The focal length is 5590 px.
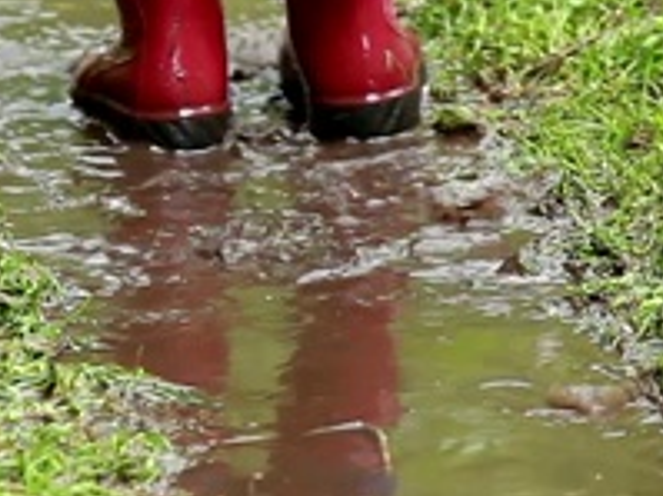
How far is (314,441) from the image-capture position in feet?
20.1

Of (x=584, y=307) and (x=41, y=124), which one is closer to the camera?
(x=584, y=307)

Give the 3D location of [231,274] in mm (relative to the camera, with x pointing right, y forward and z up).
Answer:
(-127, 7109, -34)

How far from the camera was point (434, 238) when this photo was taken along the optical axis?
732 cm

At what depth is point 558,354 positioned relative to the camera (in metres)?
6.54

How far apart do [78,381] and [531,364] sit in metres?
0.54

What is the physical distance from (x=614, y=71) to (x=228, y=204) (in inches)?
34.4

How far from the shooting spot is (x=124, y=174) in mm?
7877

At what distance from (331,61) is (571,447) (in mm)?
2040

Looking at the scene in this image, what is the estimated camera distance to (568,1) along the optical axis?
8753mm

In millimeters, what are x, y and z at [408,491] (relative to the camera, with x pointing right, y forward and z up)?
(81, 5879, -256)

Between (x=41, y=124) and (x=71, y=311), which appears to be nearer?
(x=71, y=311)

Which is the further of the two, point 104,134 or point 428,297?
point 104,134

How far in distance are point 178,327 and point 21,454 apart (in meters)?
0.90

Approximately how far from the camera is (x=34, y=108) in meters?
8.41

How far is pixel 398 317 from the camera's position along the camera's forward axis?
6.80 m

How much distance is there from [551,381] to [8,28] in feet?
9.34

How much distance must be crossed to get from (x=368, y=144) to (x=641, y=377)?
171 centimetres

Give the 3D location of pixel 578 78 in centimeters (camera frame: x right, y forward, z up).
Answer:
(37, 829, 25)

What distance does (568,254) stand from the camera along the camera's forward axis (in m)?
7.17

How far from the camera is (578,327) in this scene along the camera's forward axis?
670cm
